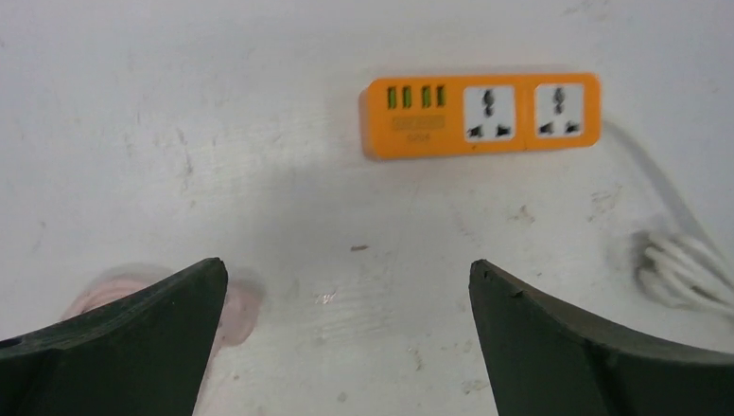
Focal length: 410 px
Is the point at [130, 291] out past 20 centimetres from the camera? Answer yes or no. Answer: yes
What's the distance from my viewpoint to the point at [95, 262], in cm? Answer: 26.0 centimetres
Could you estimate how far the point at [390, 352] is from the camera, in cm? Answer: 29.6 centimetres
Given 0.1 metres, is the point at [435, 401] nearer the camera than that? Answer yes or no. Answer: no
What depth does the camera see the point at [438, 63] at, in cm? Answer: 28.8 centimetres
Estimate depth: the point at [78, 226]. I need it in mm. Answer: 257 millimetres
